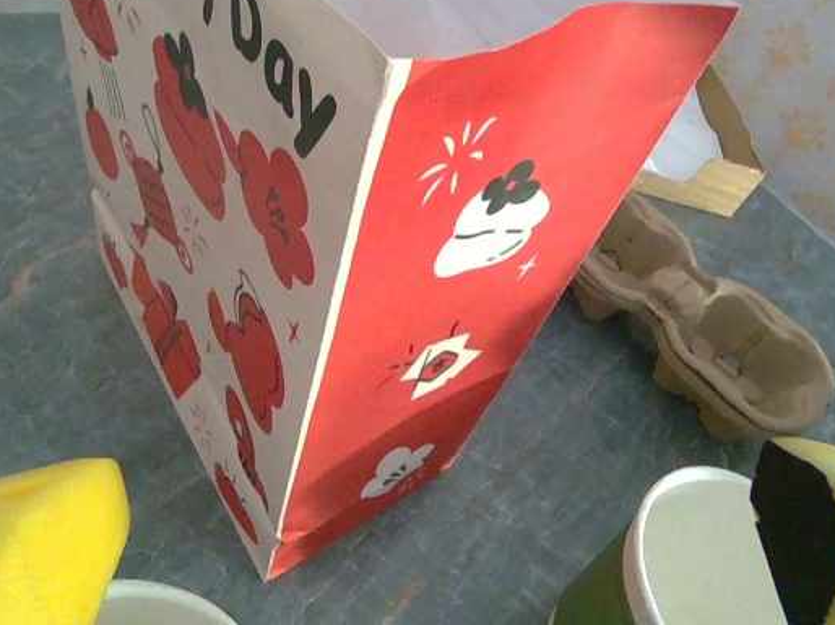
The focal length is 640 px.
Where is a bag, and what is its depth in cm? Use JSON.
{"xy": [377, 90], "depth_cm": 10.3}
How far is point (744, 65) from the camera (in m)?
0.746
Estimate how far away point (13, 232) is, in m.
0.365
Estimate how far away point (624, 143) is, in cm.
18.1
